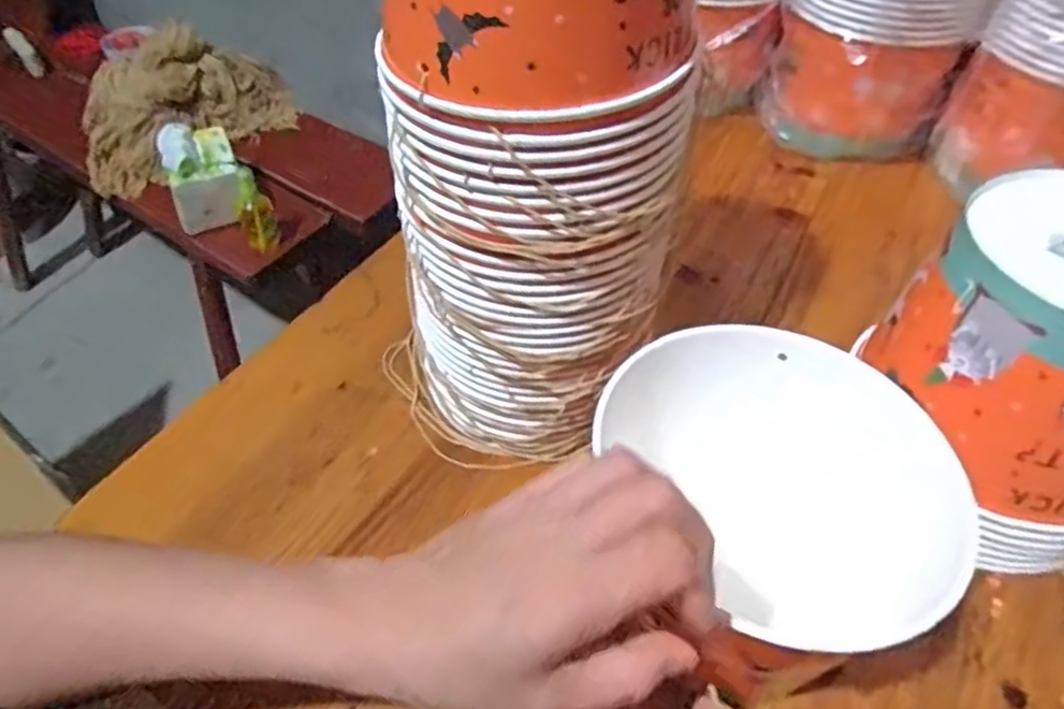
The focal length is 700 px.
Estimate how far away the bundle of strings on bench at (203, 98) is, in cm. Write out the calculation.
Edges: (87, 172), (285, 83)
Actual size ≈ 35.6 cm
Size in pixels = √((285 - 87)² + (172 - 83)²) = 217 px
Distance = focal length · actual size / size in pixels = 700 · 35.6 / 217 = 114.8 cm
